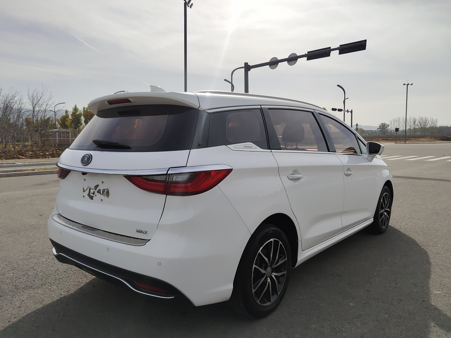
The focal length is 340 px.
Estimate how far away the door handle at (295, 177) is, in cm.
258.2
